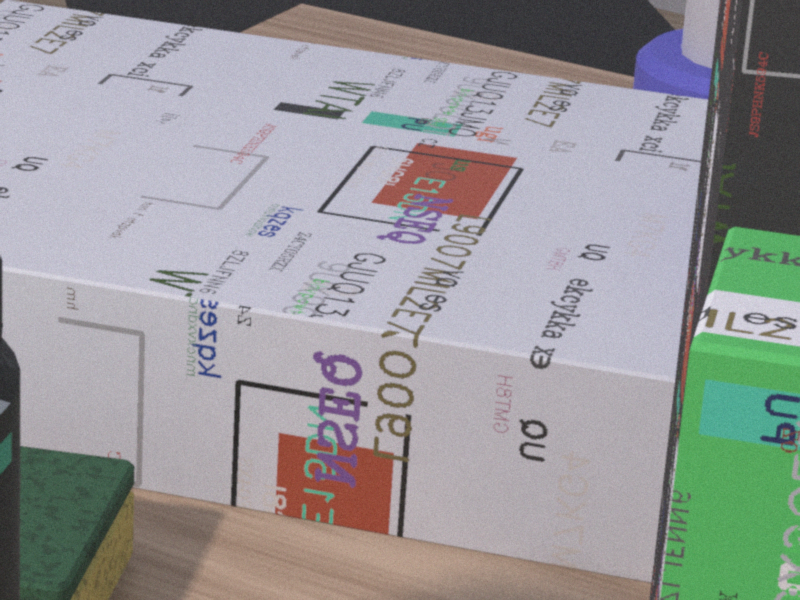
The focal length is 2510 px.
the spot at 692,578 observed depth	28 cm.
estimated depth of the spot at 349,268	60 cm.
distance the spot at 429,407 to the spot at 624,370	5 cm.
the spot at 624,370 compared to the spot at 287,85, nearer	The spot at 624,370.
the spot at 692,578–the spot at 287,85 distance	45 cm.
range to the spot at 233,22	179 cm.
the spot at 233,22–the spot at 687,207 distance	117 cm.
